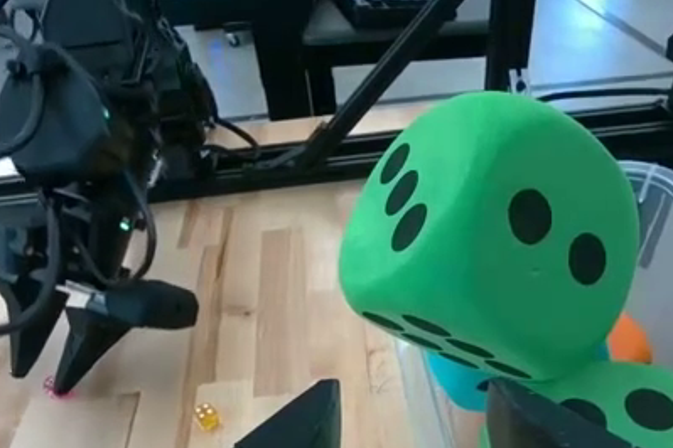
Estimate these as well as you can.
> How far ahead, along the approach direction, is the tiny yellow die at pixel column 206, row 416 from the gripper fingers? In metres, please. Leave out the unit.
0.246
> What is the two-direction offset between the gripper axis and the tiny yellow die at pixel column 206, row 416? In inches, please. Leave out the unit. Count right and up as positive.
[-5.0, -6.2]
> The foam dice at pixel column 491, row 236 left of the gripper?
no
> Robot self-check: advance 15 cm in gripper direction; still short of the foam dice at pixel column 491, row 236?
no
